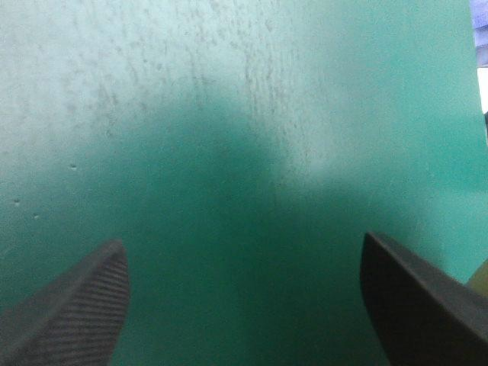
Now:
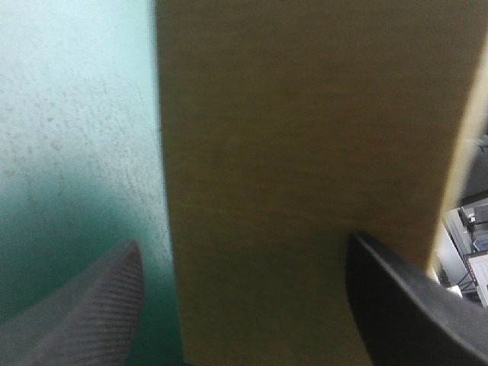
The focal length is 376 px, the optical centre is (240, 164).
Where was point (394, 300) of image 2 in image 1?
on the gripper
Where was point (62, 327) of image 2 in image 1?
on the gripper
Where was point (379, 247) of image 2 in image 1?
on the gripper
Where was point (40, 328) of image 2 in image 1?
on the gripper
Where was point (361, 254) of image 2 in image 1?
on the gripper
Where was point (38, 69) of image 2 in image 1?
out of view
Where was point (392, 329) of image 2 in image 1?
on the gripper
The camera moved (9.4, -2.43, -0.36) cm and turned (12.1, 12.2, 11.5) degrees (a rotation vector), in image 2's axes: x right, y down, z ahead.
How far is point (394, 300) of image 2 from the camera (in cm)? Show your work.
Same point in image 1: it moves with the camera, so can't triangulate
Depth: about 8.8 cm
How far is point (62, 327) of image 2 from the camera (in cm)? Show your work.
Same point in image 1: it moves with the camera, so can't triangulate
Depth: about 7.2 cm
